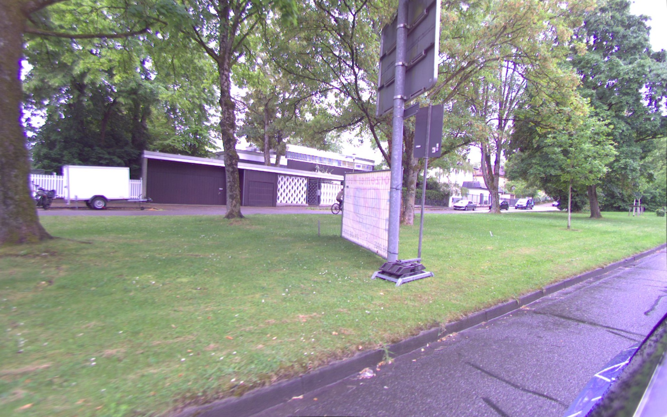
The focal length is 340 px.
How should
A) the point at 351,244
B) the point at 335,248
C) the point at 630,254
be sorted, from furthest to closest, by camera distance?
the point at 630,254
the point at 351,244
the point at 335,248

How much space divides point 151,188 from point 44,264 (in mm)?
21535

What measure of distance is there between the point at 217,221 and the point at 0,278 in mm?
7276

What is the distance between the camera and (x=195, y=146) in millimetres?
33474

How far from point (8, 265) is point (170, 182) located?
870 inches

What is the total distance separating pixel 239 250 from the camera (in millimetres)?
7219

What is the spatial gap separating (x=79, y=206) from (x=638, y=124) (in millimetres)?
34738

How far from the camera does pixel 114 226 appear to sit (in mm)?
9528

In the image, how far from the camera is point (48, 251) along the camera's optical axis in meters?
5.69

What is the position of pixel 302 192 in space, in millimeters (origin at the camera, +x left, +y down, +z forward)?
(2463, -1102, 32156)

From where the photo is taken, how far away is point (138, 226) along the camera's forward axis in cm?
966

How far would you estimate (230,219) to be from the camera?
39.7ft

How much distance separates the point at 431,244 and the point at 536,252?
260cm

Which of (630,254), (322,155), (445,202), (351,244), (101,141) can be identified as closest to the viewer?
(351,244)

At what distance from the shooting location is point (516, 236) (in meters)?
12.3

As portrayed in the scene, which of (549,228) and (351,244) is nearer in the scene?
(351,244)

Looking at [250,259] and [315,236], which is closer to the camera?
[250,259]

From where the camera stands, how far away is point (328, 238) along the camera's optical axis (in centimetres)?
924

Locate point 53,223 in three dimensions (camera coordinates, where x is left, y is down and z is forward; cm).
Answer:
(760, 50, 950)

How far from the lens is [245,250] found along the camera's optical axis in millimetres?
7347

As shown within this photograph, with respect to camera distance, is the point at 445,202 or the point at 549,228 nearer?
the point at 549,228

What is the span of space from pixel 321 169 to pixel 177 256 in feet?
115

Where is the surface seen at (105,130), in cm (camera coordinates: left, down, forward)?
(1454, -463, 2239)
